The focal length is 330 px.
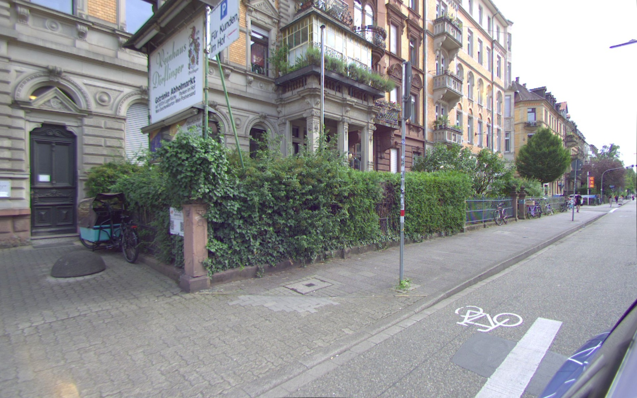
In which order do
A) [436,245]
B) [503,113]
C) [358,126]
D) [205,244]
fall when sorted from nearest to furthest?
[205,244], [436,245], [358,126], [503,113]

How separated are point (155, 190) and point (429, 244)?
7.10 m

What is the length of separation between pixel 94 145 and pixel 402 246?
8902mm

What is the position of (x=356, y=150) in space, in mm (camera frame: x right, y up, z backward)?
(2220, 2277, -17451)

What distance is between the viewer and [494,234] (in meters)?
11.5

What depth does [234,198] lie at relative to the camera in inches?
214

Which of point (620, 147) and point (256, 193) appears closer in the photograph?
point (256, 193)

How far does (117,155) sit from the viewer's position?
9458mm

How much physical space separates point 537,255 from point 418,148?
47.5 ft

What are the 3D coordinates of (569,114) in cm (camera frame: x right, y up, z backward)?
(5287, 1612, -6820)

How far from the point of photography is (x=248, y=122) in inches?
500

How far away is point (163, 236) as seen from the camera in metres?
5.80

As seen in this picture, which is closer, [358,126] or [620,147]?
[358,126]

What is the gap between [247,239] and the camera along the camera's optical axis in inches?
221

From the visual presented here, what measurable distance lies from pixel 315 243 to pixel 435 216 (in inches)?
219

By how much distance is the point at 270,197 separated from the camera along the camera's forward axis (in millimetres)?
5835

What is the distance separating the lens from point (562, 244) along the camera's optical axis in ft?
34.1

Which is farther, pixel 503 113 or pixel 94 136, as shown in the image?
pixel 503 113

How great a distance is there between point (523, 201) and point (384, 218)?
14013 mm

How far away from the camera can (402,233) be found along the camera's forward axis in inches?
368

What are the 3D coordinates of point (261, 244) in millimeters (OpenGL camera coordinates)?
(-952, -845, -5906)

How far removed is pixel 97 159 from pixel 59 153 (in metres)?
0.89

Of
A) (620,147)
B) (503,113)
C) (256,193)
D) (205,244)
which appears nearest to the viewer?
(205,244)
